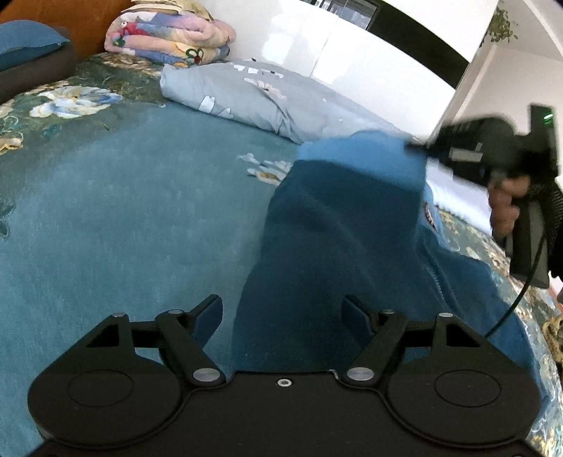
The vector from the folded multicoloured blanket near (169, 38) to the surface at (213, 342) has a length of 96.6 centimeters.
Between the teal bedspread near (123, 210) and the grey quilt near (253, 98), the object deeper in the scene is the grey quilt.
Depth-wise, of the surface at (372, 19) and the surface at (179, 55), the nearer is the surface at (179, 55).
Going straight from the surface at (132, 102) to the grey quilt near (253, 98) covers 23.3 centimeters.
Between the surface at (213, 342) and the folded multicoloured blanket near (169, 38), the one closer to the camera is the surface at (213, 342).
